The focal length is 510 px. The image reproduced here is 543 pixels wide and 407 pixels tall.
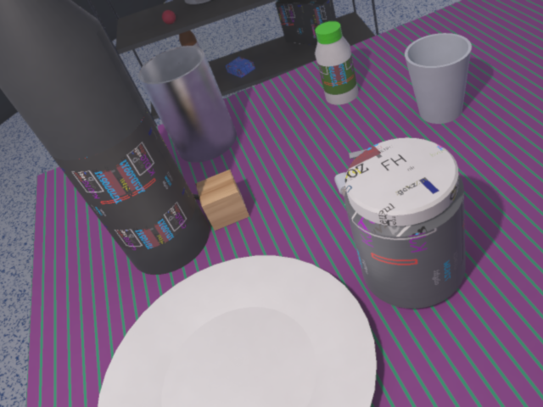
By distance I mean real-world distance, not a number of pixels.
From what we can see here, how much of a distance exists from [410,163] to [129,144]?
0.226 metres

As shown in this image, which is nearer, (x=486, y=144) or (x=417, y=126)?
(x=486, y=144)

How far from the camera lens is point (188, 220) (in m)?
0.505

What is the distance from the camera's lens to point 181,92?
57.3 cm

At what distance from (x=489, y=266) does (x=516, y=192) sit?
92 millimetres

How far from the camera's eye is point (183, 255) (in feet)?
1.689

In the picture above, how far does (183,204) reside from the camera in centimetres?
49.6

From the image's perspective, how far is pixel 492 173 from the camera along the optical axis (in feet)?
1.620

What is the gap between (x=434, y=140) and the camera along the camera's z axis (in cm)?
55.1

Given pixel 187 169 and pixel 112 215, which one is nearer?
pixel 112 215

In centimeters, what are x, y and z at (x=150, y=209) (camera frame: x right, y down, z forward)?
(-10.8, 0.6, 46.8)

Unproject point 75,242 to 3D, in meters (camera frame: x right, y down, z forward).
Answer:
(-0.222, 0.045, 0.597)

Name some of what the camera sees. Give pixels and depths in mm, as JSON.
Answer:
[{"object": "mug", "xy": [189, 103], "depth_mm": 583}, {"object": "cup", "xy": [439, 80], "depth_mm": 520}, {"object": "block", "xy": [221, 200], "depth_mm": 522}, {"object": "jar", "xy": [407, 221], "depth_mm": 342}]

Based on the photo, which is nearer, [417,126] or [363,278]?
[363,278]

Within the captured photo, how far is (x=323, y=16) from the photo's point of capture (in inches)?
69.38

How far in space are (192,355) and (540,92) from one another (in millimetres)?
464

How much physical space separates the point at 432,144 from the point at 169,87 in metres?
0.312

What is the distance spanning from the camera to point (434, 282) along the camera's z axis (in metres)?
0.386
